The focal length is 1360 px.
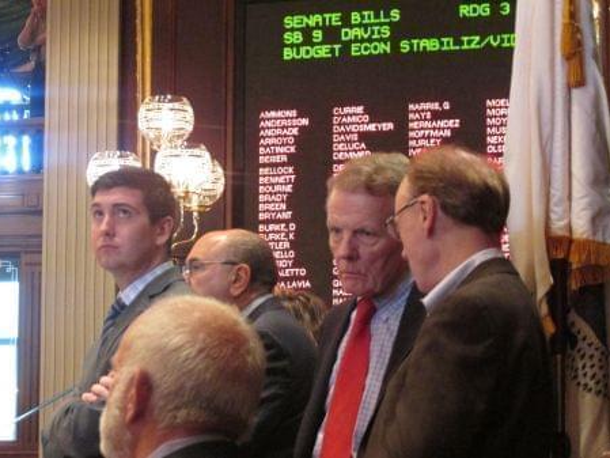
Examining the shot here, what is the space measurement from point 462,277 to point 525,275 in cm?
63

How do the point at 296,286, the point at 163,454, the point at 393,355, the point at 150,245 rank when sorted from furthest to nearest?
the point at 296,286 > the point at 150,245 > the point at 393,355 > the point at 163,454

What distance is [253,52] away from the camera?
670cm

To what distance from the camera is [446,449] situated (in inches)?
84.7

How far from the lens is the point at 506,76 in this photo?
20.8 feet

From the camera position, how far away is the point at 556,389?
9.81ft

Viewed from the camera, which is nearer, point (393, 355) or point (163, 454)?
point (163, 454)

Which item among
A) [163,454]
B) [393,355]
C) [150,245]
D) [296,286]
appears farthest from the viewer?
[296,286]

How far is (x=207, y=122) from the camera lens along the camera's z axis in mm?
6849

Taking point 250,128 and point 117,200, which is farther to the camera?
point 250,128

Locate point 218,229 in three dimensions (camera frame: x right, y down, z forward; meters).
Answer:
(-0.43, 0.00, 6.71)

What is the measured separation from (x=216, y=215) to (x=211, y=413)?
15.6ft

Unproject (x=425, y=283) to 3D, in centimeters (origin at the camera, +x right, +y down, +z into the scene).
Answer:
(21, 9, 237)

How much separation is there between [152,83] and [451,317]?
5070 millimetres

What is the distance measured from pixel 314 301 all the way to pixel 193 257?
31.6 inches

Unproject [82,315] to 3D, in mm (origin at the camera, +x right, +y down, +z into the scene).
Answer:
(-1172, 457, 7125)

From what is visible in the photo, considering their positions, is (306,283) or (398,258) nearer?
(398,258)

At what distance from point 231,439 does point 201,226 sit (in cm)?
480

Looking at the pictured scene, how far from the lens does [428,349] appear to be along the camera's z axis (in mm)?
2179

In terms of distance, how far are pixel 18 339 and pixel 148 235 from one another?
23.1ft

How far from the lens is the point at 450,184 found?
2.34 m

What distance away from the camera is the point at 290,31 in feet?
21.7

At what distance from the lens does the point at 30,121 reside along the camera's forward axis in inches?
419
